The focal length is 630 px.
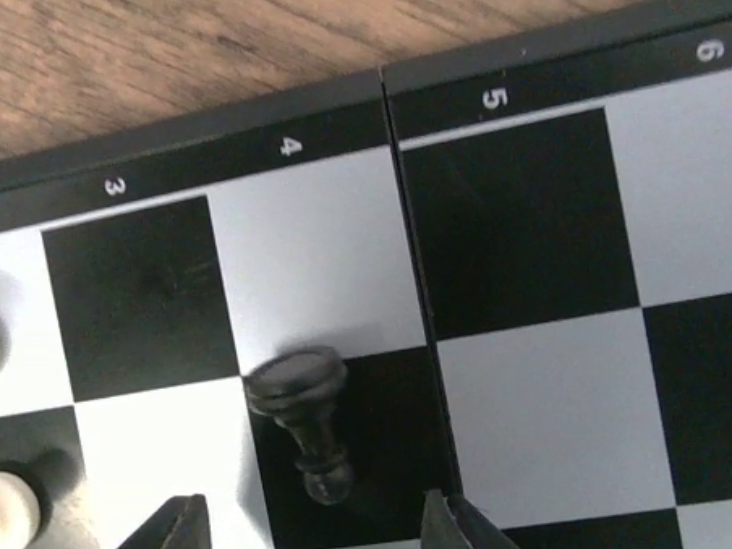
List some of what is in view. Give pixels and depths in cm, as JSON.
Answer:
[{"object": "black pawn", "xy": [305, 421], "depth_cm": 10.2}]

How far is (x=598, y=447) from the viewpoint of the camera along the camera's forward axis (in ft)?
0.334

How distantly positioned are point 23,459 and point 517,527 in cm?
8.8

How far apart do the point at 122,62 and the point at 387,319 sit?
0.075m

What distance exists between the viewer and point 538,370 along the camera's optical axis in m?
0.103

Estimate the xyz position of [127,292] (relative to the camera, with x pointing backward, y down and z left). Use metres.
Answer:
(-0.107, 0.003, 0.042)

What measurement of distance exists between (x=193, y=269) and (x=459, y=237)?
0.147 feet

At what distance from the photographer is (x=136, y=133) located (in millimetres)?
108

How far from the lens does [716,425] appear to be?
101mm

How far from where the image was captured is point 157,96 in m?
0.124

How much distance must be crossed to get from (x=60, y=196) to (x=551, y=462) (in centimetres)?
9.5

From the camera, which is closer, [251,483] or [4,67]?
[251,483]

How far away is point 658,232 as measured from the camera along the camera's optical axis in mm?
101

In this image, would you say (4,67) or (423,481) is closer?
(423,481)

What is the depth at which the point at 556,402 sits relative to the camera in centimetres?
10.2

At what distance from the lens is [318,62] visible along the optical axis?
12.1 centimetres

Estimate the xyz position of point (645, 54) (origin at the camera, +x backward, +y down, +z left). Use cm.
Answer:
(-10.2, -3.3, -4.2)
